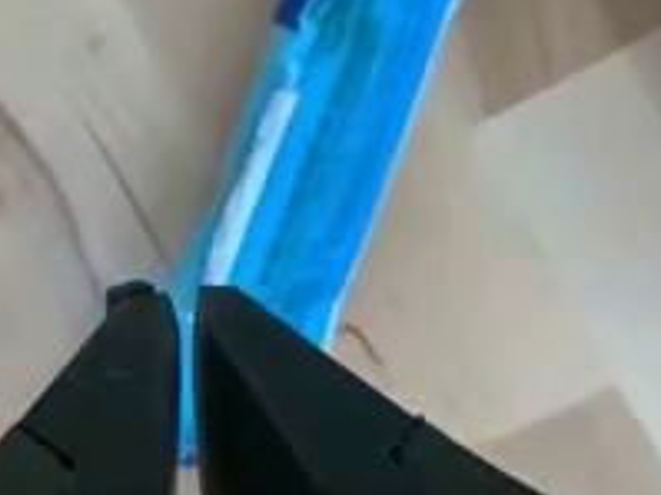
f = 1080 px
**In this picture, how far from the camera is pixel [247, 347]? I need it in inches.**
About 3.6 in from the camera.

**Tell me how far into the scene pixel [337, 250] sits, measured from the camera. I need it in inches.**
Approximately 7.7 in.

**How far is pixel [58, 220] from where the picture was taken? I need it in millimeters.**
The camera is 213 mm from pixel [58, 220].

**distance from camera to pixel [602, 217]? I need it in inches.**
The camera is 8.4 in from pixel [602, 217].

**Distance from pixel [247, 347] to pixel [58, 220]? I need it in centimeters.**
~13.2 cm

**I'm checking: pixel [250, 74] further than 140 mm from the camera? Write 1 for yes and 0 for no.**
1

